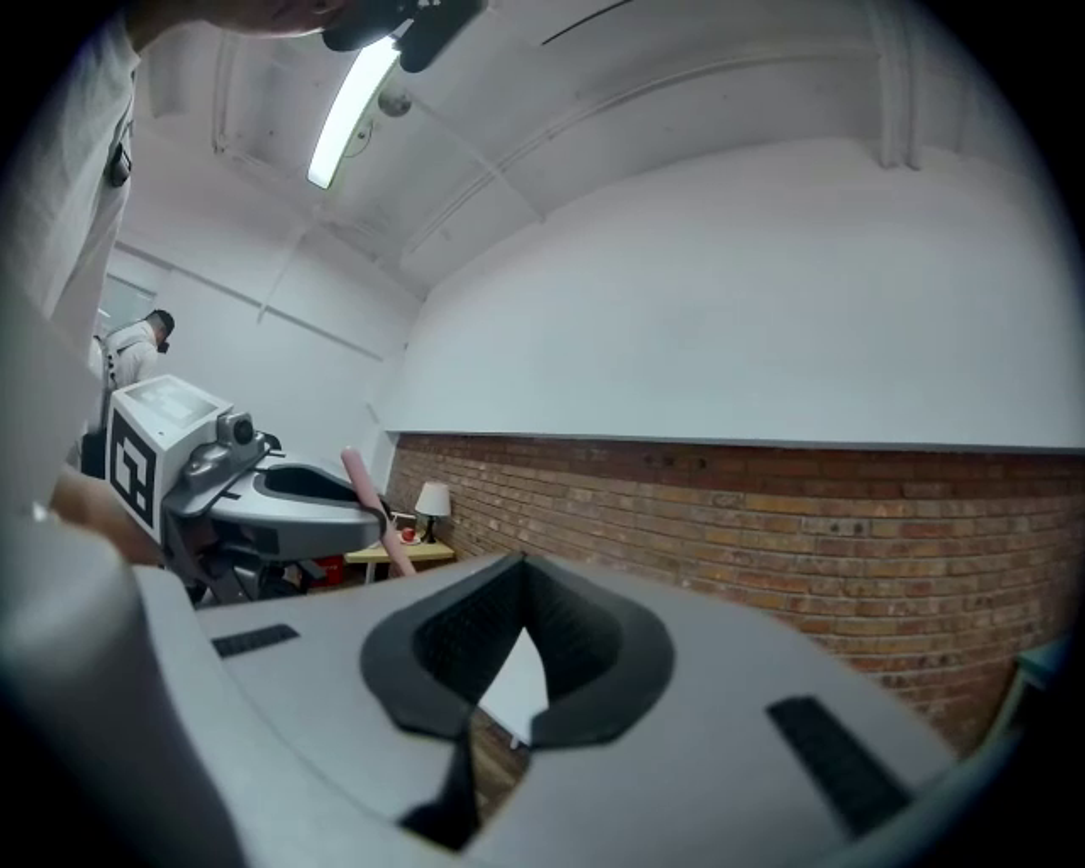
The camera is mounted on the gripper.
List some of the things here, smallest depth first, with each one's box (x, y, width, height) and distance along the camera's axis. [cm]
small wooden table: [344, 541, 112, 44], 119.8 cm
white table lamp: [415, 481, 36, 61], 136.6 cm

